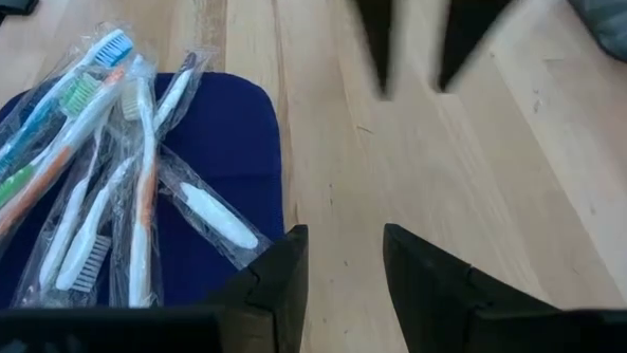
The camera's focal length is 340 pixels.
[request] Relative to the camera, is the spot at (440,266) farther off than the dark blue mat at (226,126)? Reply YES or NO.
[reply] NO
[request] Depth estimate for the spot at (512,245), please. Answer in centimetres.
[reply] ~21.3 centimetres
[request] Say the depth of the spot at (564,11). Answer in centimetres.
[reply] ~35.2 centimetres
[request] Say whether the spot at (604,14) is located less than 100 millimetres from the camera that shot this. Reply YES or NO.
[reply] NO
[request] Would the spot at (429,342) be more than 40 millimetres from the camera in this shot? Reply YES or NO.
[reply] YES
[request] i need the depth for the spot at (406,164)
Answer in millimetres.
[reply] ~239 millimetres
